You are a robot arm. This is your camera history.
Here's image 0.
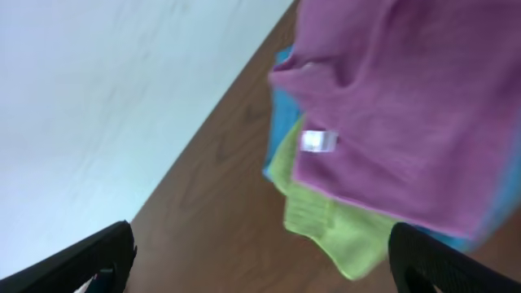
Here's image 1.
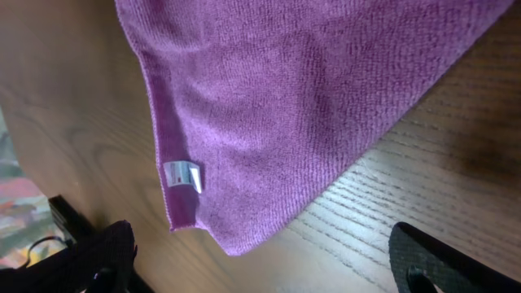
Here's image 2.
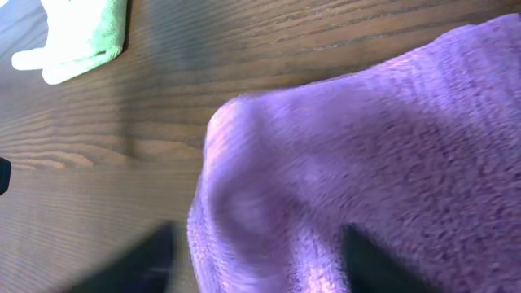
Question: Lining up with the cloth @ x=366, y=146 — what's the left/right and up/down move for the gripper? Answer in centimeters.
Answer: Right: 5.7 centimetres; up: 1.3 centimetres.

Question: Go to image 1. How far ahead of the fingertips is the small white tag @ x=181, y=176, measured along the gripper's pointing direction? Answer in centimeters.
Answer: About 10.6 centimetres.

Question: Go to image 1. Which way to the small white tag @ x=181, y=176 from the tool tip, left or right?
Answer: Left.

